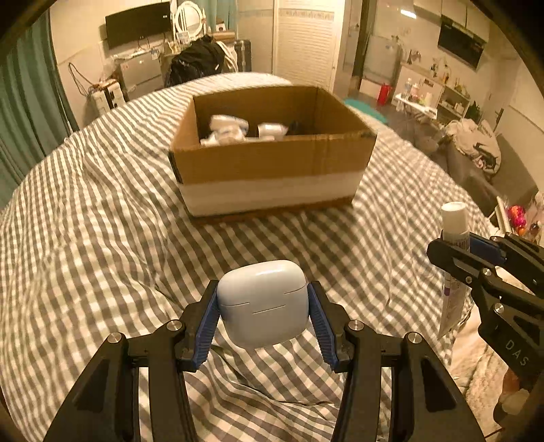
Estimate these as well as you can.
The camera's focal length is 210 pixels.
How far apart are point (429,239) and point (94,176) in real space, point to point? about 0.611 m
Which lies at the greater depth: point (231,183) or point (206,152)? point (231,183)
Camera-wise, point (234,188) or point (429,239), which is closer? point (234,188)
